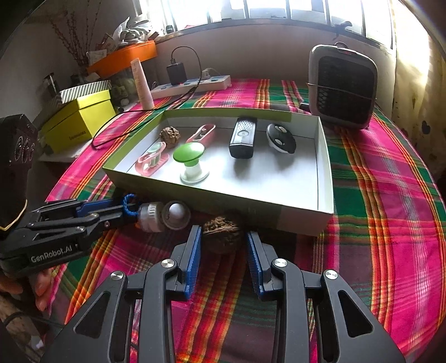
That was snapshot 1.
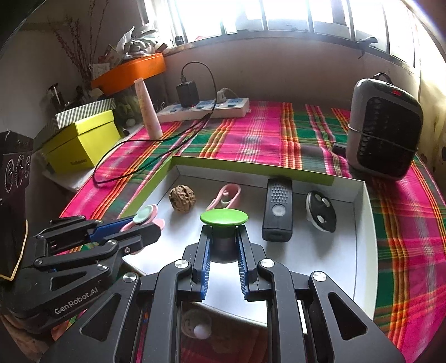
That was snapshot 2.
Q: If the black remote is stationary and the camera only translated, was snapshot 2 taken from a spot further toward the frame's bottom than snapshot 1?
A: no
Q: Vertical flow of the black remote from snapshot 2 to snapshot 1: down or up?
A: up
